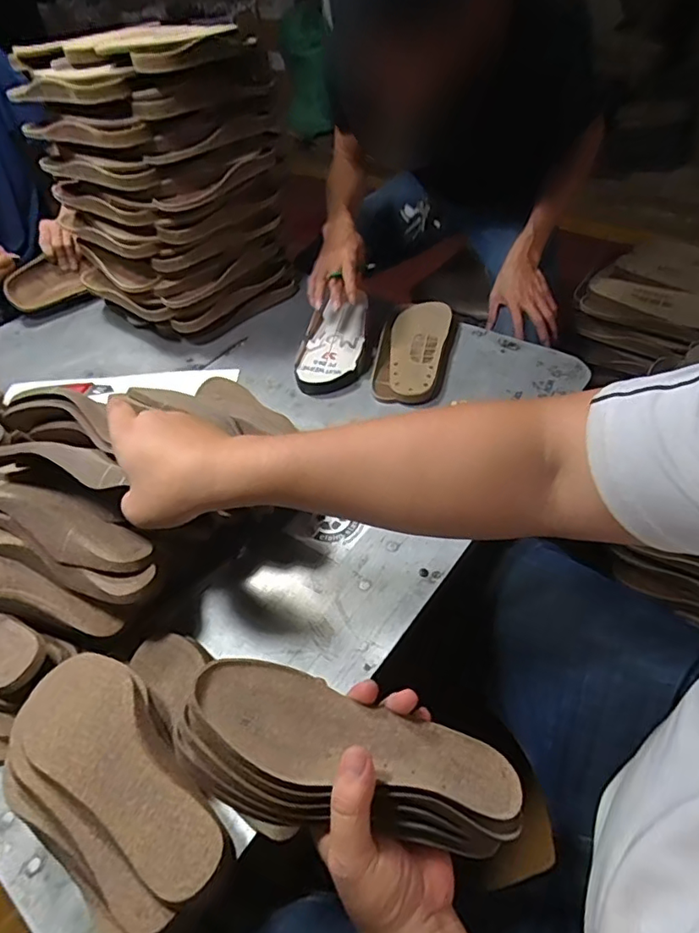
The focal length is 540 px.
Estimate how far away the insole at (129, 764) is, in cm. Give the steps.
Opposite edges: (35, 687), (222, 853)
Actual size ≈ 19.7 cm
Size in the image = √((222 − 35)² + (853 − 687)²) = 250 px
Distance from the camera = focal length × actual size ÷ size in the image = 540 × 19.7 ÷ 250 = 42.6 cm
